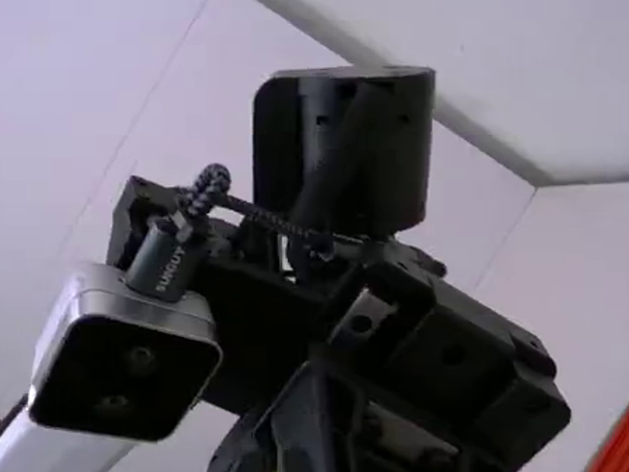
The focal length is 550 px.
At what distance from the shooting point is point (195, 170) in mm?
852

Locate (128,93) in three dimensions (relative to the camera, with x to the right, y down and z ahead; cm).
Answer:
(-28.3, -21.6, 83.1)

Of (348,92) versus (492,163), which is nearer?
(348,92)

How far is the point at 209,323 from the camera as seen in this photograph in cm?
14.7

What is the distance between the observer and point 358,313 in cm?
15.2

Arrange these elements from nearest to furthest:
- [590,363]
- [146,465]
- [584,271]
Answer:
[590,363], [584,271], [146,465]

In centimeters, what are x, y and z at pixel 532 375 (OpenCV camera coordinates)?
(5.7, 3.7, 14.7)

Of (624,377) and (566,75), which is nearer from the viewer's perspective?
(624,377)

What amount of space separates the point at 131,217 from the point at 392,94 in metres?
0.099

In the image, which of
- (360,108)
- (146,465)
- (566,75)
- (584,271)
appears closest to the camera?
(360,108)

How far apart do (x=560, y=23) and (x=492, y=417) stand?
54.1cm

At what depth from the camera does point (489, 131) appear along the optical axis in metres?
0.912

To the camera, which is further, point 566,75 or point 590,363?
point 566,75

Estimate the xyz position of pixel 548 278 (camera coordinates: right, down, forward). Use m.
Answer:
(0.317, 0.059, 0.771)

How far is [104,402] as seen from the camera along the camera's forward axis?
0.140m

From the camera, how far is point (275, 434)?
0.457ft

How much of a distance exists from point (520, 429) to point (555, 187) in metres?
0.829

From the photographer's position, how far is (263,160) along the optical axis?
0.213m

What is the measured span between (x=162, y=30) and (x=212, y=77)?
0.102m

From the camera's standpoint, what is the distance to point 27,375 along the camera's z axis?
81.9 centimetres

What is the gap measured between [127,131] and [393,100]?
2.360 ft

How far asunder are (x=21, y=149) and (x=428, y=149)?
77.6 centimetres

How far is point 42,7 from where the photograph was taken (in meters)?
0.806
